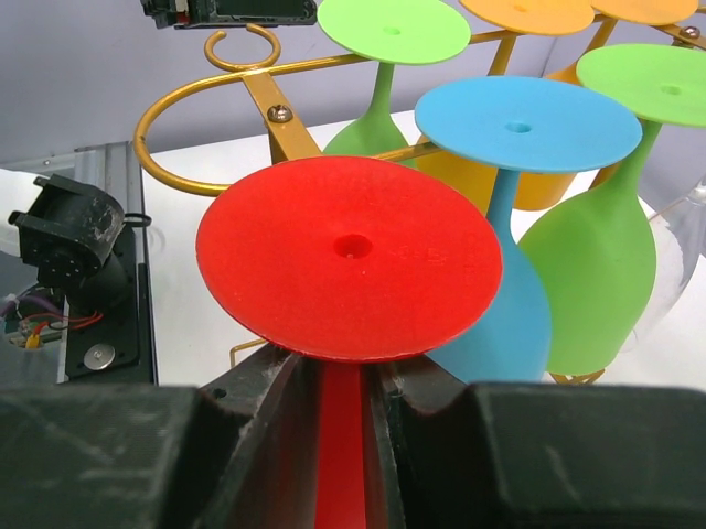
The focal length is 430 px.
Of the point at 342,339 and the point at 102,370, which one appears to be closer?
the point at 342,339

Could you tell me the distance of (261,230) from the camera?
0.350 feet

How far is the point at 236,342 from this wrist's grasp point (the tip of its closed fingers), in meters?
0.349

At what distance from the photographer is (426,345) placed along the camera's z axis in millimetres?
88

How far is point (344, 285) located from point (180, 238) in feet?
1.691

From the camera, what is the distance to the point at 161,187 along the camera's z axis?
2.041 feet

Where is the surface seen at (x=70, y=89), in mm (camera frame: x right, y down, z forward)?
(-386, -237, 591)

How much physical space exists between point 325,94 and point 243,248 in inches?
26.73

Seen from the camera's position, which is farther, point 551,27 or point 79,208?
point 79,208

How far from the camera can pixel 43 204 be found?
1.257ft

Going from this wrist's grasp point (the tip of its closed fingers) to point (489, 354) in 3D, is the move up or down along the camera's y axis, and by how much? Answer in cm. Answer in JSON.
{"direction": "down", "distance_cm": 2.2}

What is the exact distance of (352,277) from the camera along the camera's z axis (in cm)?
9.9

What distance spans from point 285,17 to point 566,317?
0.251 meters

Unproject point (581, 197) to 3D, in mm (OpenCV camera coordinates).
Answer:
(122, -33, 226)

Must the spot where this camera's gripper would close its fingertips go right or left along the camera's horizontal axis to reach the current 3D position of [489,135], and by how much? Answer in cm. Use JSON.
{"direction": "right", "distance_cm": 5.0}

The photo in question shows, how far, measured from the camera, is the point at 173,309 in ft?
1.622

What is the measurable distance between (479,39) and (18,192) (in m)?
0.396

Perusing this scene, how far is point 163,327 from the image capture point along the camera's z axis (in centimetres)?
47.9

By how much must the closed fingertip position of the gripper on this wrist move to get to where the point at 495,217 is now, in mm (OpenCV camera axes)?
(63, -37, 32)

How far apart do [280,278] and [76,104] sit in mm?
673

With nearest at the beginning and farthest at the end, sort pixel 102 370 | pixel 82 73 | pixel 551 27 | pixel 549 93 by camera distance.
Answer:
pixel 549 93 < pixel 551 27 < pixel 102 370 < pixel 82 73

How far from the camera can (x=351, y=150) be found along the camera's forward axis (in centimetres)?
25.8

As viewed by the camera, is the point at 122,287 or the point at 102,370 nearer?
the point at 102,370

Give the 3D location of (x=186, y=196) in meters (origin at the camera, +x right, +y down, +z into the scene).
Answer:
(-0.231, -0.091, 0.611)

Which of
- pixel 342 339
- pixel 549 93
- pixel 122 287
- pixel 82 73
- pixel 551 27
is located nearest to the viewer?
pixel 342 339

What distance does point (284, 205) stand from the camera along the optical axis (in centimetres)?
11.4

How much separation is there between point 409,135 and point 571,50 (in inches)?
13.31
